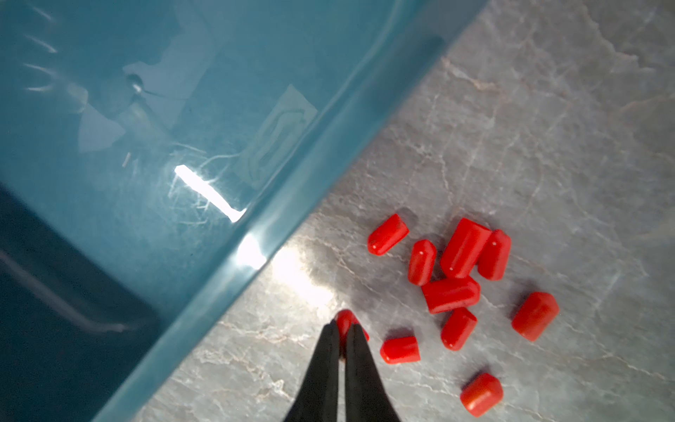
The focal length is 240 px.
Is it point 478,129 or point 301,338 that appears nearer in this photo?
point 478,129

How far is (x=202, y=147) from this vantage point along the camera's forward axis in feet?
0.329

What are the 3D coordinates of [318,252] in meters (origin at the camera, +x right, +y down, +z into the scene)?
(-0.009, 0.020, 0.109)

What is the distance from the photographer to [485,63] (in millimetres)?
86

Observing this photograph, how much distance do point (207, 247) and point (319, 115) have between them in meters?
0.076

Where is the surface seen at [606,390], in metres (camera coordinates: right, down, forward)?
(0.128, 0.082, 0.112)

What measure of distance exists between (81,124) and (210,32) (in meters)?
0.071

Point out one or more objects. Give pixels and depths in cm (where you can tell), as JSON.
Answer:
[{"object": "storage box", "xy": [291, 204]}, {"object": "tabletop", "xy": [548, 127], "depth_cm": 8.9}]

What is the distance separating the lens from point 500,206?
0.097 metres

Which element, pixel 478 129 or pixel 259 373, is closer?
pixel 478 129

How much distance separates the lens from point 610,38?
0.081 meters

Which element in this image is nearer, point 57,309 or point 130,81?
point 130,81

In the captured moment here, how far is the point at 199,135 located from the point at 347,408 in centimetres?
10.5

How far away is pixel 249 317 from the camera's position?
0.394 feet

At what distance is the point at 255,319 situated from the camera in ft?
0.394

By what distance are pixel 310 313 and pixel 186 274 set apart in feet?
0.205

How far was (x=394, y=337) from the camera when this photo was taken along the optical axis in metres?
0.116

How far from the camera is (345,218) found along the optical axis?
0.341 ft
